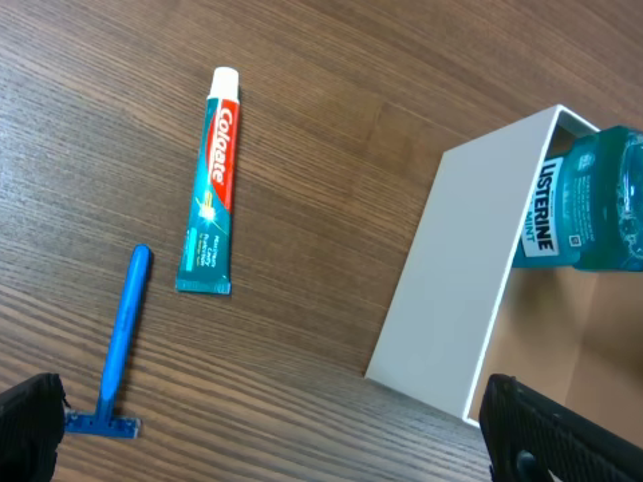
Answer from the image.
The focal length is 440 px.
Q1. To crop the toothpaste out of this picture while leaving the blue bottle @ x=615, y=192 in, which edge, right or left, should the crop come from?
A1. Left

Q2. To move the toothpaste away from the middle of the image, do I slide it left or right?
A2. Left

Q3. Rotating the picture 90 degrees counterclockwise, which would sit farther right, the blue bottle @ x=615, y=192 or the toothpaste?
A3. The toothpaste

